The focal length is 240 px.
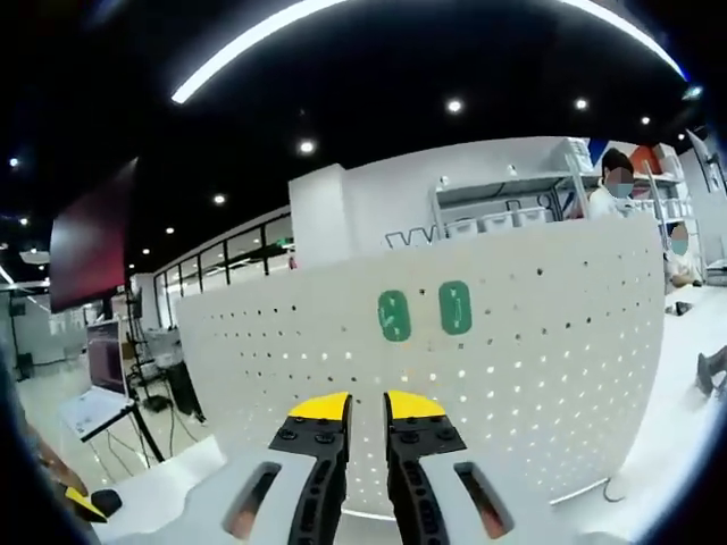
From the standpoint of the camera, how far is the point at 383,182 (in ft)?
8.85

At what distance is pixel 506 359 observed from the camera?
173 mm

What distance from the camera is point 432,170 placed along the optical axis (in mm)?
2511

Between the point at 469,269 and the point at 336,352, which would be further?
the point at 336,352

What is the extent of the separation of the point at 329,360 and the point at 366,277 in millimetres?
90

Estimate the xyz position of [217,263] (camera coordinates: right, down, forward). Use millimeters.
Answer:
(-3014, -347, 4142)

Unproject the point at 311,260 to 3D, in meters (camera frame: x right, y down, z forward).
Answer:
(-0.636, -0.235, 2.680)

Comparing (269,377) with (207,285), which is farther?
(207,285)

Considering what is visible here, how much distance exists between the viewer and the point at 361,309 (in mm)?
212

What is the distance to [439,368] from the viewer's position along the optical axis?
0.19 m

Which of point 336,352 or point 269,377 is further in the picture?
point 269,377

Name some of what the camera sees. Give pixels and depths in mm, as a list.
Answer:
- pegboard (545,341): 160 mm

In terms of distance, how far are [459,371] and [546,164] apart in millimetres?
3180

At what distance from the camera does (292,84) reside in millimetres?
1601

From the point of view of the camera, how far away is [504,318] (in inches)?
6.79

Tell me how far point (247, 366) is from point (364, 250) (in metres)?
2.56

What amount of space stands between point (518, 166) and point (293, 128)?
2.65m

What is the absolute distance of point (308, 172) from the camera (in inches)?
122.04
